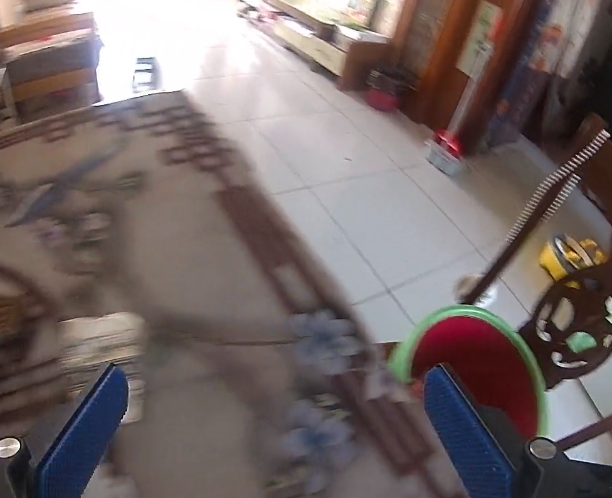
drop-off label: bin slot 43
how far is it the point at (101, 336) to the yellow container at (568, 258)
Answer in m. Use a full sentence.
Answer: The distance of the point at (101, 336) from the yellow container at (568, 258) is about 1.944 m.
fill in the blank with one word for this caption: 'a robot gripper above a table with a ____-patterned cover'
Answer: floral
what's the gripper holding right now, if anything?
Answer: nothing, it's empty
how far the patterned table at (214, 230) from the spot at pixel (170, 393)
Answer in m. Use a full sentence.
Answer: The Euclidean distance from the patterned table at (214, 230) to the spot at pixel (170, 393) measures 0.181 m.
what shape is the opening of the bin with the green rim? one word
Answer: round
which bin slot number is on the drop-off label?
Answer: the label says bin slot 43.
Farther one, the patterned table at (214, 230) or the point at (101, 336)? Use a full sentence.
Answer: Checking the patterned table at (214, 230) against the point at (101, 336), the farther from the camera turns out to be the patterned table.
